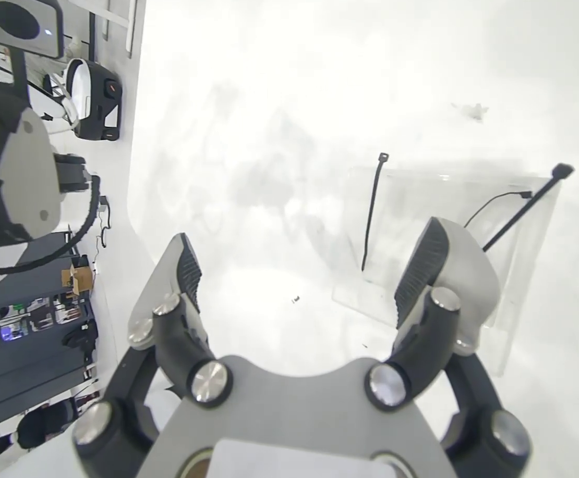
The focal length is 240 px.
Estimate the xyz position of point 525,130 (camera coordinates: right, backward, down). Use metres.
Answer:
(0.125, -0.112, -0.058)

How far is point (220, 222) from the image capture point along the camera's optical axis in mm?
304

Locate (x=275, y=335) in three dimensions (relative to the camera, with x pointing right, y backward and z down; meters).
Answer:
(-0.014, -0.266, 0.104)

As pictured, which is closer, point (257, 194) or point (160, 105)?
point (257, 194)

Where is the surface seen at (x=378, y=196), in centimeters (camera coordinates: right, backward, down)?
(6.8, -16.8, -3.3)

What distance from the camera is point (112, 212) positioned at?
3.205 meters

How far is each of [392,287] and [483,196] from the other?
8.4cm

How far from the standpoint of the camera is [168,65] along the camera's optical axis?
33.5 cm

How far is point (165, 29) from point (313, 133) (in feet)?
1.073

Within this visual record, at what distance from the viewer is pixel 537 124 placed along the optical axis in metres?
0.109

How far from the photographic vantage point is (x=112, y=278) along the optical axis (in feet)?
11.911

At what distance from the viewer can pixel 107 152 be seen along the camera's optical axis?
2870 mm

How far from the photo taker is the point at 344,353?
0.211m

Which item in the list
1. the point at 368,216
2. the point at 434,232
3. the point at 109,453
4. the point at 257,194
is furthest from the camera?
the point at 257,194

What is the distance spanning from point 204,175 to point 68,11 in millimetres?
3843

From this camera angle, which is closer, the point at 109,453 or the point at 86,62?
the point at 109,453

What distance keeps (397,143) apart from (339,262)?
0.103m

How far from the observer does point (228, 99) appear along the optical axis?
261 millimetres

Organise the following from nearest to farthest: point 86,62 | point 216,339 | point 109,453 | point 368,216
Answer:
point 109,453
point 368,216
point 216,339
point 86,62

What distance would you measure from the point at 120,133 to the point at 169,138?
9.333 feet

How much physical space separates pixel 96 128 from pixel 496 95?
318.4 cm

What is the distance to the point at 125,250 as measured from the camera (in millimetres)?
3085

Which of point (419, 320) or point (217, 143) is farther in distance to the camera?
point (217, 143)
